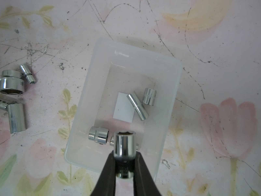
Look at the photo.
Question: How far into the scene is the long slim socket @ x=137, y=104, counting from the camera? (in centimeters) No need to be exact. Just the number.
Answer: 18

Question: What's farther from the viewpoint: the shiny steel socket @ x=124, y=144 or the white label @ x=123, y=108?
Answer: white label

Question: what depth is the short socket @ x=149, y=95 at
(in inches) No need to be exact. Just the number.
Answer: 7

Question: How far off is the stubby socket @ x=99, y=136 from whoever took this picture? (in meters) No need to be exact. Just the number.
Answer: 0.17

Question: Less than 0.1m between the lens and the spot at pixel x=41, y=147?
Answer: No

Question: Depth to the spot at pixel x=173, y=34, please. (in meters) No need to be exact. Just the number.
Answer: 0.21

